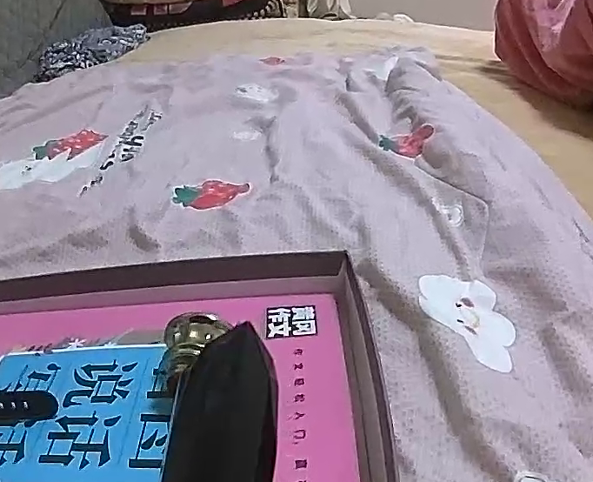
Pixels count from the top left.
Operator: i need the depth for point x=347, y=473
Answer in a sentence.
Robot: The depth at point x=347, y=473 is 22.2 cm.
Operator: i need the depth for point x=399, y=369
Answer in a sentence.
Robot: The depth at point x=399, y=369 is 29.6 cm.
Operator: i need the depth for point x=369, y=214
Answer in a sentence.
Robot: The depth at point x=369, y=214 is 45.1 cm.
Operator: i need the depth for point x=43, y=99
Answer in a sentence.
Robot: The depth at point x=43, y=99 is 86.6 cm.
